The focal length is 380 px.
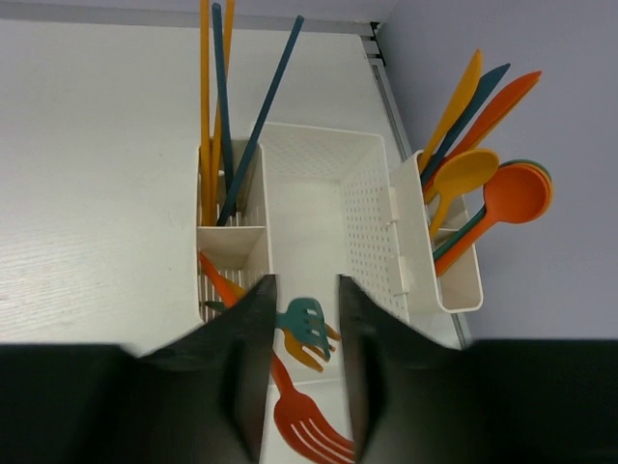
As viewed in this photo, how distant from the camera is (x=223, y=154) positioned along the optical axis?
0.858ft

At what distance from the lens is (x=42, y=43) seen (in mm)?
364

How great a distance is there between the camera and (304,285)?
0.376m

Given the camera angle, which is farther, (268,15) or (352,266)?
(268,15)

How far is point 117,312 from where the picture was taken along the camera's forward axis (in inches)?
12.58

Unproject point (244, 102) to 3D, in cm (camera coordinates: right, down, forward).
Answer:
(-6.7, -14.0, 41.7)

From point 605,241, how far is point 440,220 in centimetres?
16.6

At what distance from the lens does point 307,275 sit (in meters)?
0.380

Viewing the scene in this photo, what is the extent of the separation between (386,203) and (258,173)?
0.118m

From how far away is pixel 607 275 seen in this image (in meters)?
0.325

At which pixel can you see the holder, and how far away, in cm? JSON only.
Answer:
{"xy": [372, 203], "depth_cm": 35.2}

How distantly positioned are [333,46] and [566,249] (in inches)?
13.82

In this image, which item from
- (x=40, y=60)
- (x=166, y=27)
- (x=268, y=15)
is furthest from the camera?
(x=268, y=15)

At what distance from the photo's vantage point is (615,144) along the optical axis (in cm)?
30.6

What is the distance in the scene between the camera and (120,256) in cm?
33.3

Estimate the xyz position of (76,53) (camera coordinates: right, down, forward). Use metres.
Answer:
(-0.226, -0.175, 0.372)

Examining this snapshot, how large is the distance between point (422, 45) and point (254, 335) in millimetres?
501

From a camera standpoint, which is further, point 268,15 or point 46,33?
point 268,15
